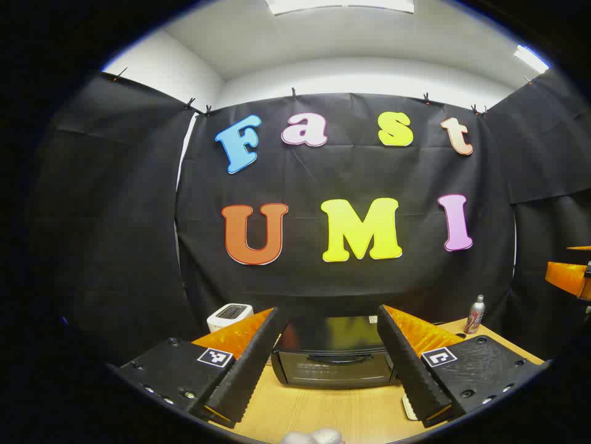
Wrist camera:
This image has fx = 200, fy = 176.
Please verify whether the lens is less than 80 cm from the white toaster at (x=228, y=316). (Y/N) Y
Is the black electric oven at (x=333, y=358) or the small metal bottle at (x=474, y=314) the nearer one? the black electric oven
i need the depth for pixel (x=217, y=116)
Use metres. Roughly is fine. ~0.95 m
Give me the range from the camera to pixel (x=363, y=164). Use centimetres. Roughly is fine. ~78 cm
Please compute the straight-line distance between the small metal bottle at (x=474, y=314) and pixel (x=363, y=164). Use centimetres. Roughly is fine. ~81 cm
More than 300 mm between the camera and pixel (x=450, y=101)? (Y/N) Y
